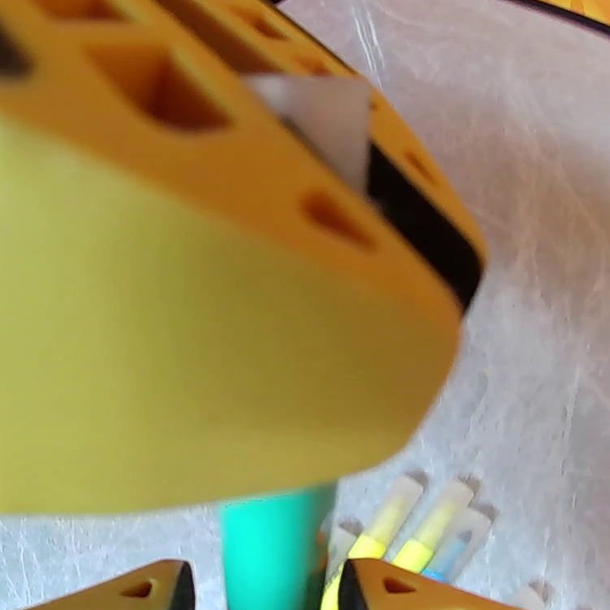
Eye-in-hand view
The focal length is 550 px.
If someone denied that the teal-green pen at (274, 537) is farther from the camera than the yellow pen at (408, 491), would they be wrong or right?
Right.
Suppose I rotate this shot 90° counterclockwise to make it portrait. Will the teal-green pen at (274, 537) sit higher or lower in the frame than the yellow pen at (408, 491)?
Lower.
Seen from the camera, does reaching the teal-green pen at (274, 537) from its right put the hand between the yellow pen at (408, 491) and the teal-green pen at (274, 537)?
Yes.
